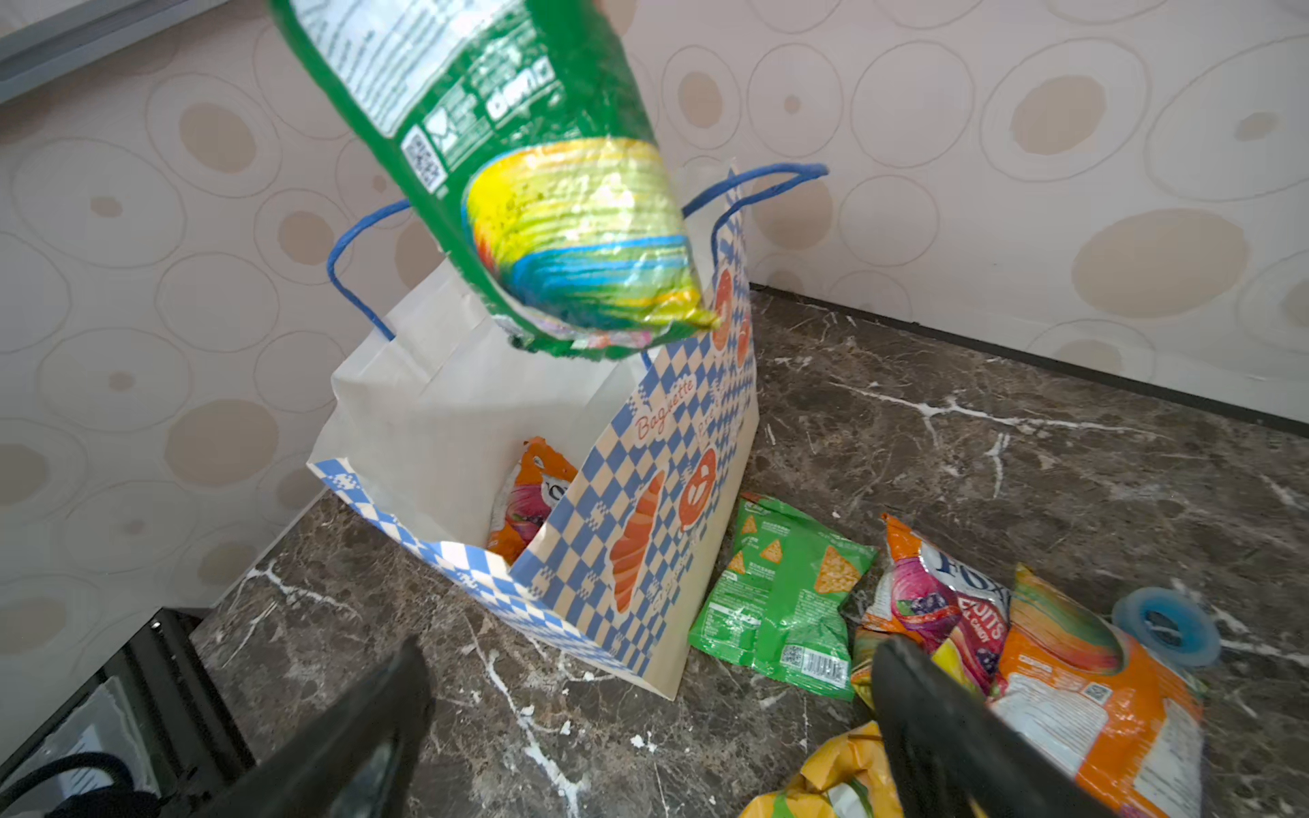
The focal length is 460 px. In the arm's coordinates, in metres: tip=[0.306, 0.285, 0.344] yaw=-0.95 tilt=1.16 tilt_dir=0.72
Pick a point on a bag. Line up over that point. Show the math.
Bag: pixel (443, 399)
Going straight down, the gripper lands at: (749, 763)
Error right in the picture ≈ -0.185 m
Error up in the picture ≈ 0.201 m
Picture right, in the arm's axes = (cos(yaw), sin(yaw)) = (cos(-0.95), sin(-0.95)) = (0.582, -0.813)
Picture up, in the arm's axes = (-sin(yaw), cos(yaw)) = (0.813, 0.582)
Move = error right × picture right + error up × picture up = -0.185 × (0.582, -0.813) + 0.201 × (0.813, 0.582) = (0.056, 0.267) m
Goal = tip + move = (0.306, 0.285) + (0.056, 0.267) = (0.362, 0.552) m
Length of the move = √(0.056² + 0.267²) = 0.273 m
Lined up to begin with (within 0.02 m)? 0.273 ≥ 0.02, so no
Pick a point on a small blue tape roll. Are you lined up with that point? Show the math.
Small blue tape roll: pixel (1156, 615)
Going straight down, the gripper lands at: (749, 763)
Error right in the picture ≈ 0.304 m
Error up in the picture ≈ 0.073 m
Picture right, in the arm's axes = (cos(yaw), sin(yaw)) = (cos(-0.95), sin(-0.95)) = (0.582, -0.813)
Picture up, in the arm's axes = (-sin(yaw), cos(yaw)) = (0.813, 0.582)
Move = error right × picture right + error up × picture up = 0.304 × (0.582, -0.813) + 0.073 × (0.813, 0.582) = (0.236, -0.205) m
Goal = tip + move = (0.306, 0.285) + (0.236, -0.205) = (0.542, 0.080) m
Length of the move = √(0.236² + (-0.205)²) = 0.313 m
Lined up (within 0.02 m)? 0.313 ≥ 0.02, so no
